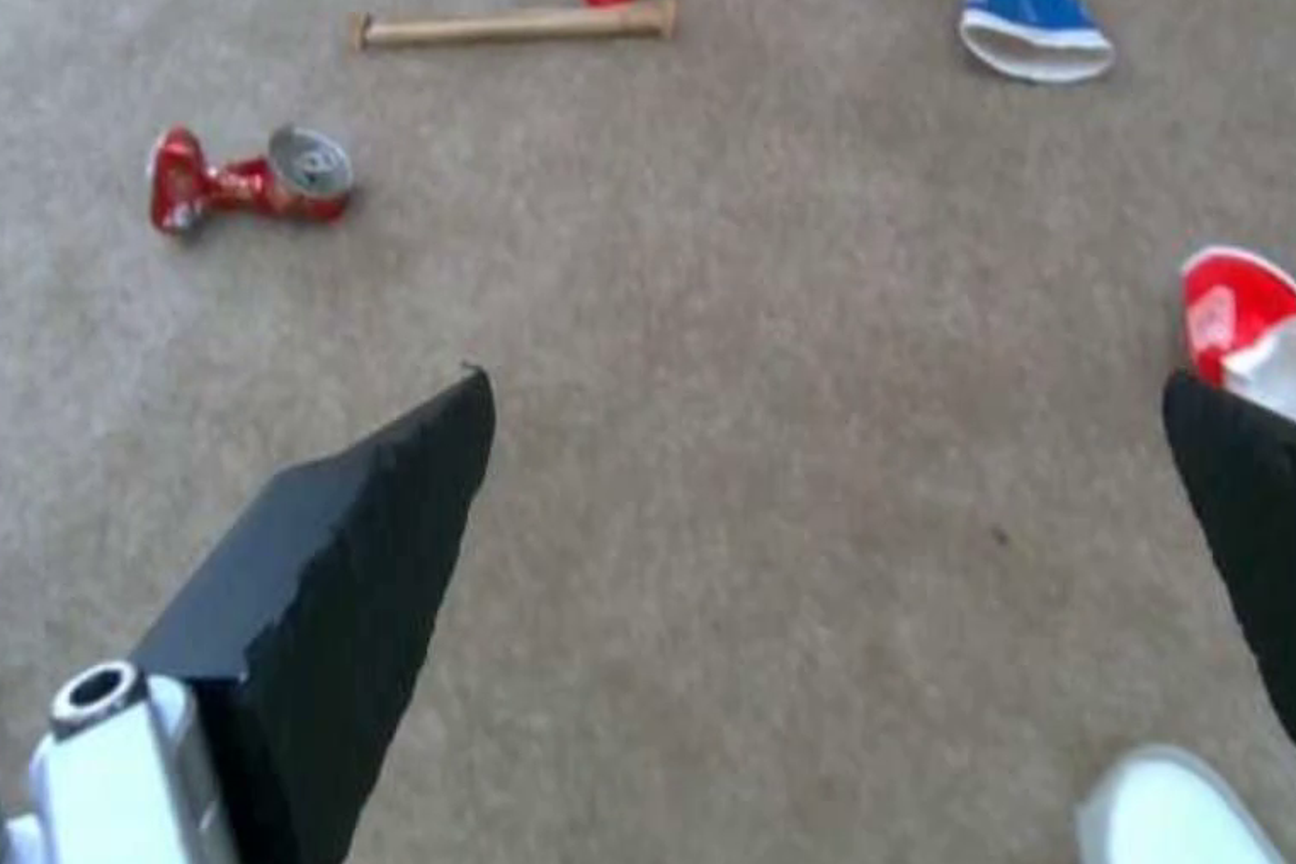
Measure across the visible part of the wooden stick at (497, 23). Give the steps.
True size: about 26.8 cm
Edge pixels: (350, 30), (675, 16)
Size in pixels = sqrt((675 - 350)^2 + (30 - 16)^2) = 325 px
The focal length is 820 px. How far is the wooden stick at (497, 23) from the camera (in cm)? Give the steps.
Depth = focal length * true size / size in pixels = 820 * 26.8 / 325 = 67.6 cm
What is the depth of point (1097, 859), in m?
0.336
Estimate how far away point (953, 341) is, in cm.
49.6
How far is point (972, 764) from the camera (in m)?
0.368
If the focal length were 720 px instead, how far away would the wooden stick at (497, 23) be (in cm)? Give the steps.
Depth = focal length * true size / size in pixels = 720 * 26.8 / 325 = 59.4 cm
